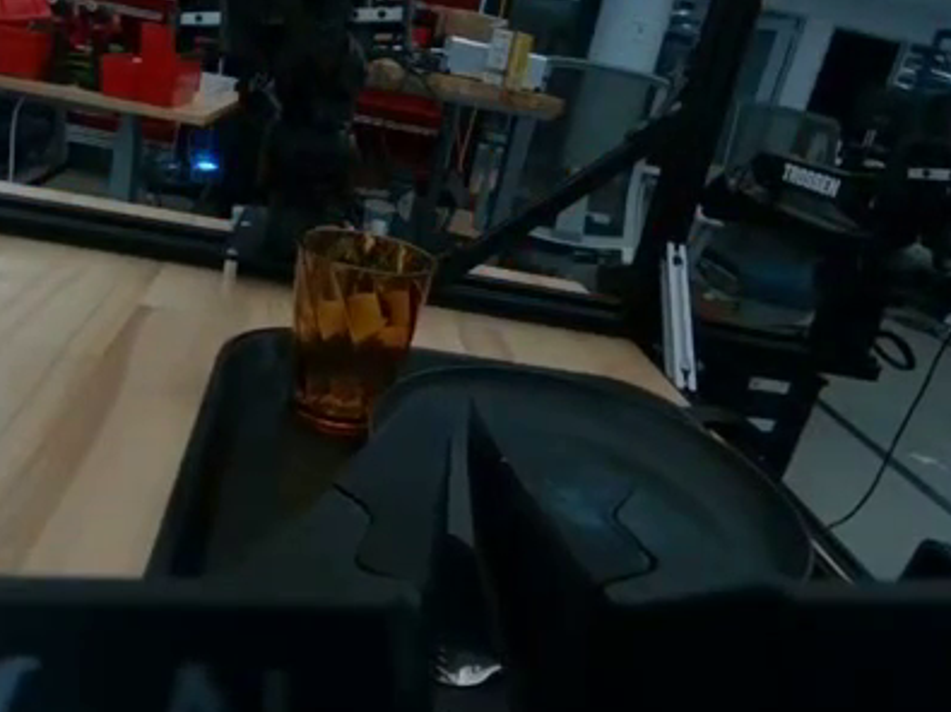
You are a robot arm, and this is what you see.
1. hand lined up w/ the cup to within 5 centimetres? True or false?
false
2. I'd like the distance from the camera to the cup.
45.3 centimetres from the camera.
